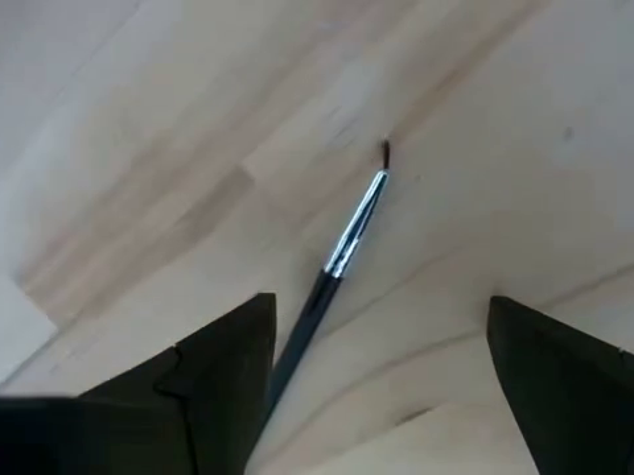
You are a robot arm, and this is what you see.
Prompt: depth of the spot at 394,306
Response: 4.6 inches

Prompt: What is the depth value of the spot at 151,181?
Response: 4.8 inches

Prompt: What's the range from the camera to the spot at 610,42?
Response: 3.3 inches

